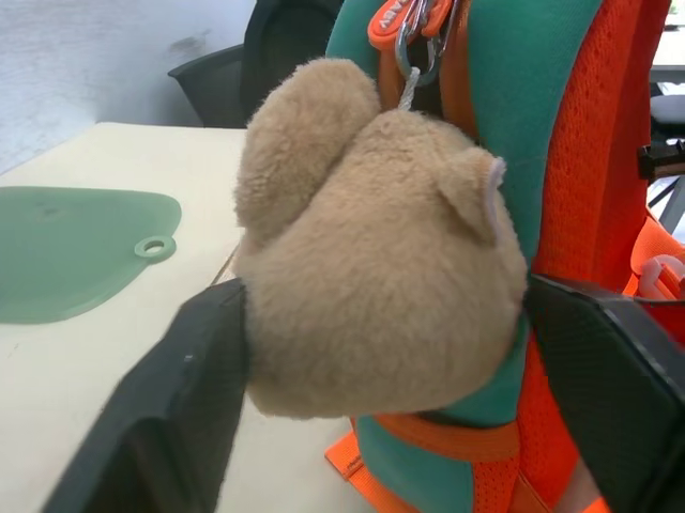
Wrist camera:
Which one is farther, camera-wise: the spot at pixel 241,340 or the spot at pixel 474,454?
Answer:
spot at pixel 474,454
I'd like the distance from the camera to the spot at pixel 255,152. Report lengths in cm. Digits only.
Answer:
9.0
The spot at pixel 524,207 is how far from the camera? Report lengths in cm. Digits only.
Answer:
9.3
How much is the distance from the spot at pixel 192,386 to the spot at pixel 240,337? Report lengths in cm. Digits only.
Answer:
2.0
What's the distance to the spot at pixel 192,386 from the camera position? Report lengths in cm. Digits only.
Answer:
6.2
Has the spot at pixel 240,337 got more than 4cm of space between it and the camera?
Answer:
Yes.
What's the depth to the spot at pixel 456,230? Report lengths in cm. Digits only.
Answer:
8.0
